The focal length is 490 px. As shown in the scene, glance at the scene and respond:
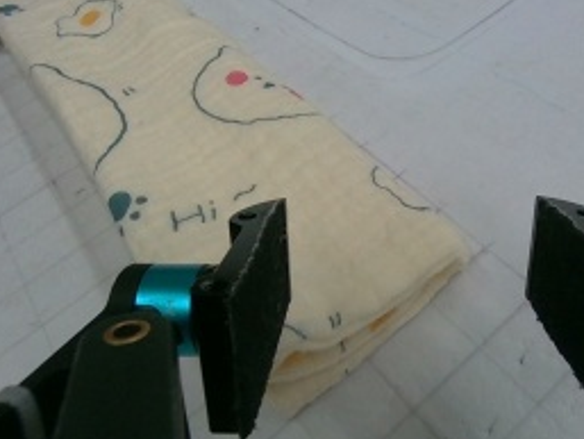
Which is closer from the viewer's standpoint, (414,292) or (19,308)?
(414,292)

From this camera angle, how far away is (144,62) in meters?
0.20

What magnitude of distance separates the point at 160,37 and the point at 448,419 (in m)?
0.18

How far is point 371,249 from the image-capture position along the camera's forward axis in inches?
5.20

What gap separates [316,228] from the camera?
0.14 meters

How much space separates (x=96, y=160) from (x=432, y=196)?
11.2cm

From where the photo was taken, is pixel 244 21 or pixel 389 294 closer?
pixel 389 294

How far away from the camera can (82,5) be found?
9.38 inches

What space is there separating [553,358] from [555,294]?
47mm

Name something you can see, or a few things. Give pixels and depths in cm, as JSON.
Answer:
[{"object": "cloth", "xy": [332, 262], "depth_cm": 13.1}]

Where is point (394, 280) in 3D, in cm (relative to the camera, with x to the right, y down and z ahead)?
(2.7, 1.6, 12.5)

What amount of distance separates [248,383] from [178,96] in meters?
0.14

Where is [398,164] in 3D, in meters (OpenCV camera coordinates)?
(0.037, -0.019, 0.167)

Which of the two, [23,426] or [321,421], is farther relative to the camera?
[321,421]

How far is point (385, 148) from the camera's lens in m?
0.17

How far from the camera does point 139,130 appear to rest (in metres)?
0.18

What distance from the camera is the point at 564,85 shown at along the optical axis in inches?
6.57

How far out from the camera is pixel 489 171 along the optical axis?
0.511ft
